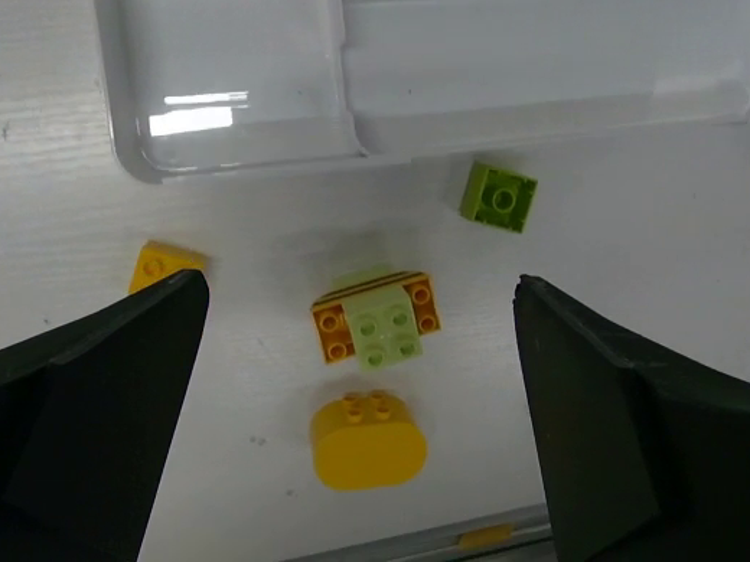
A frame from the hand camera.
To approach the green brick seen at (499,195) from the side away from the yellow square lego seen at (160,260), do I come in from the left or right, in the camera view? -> right
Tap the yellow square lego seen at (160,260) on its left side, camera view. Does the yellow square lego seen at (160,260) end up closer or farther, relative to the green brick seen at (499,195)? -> closer
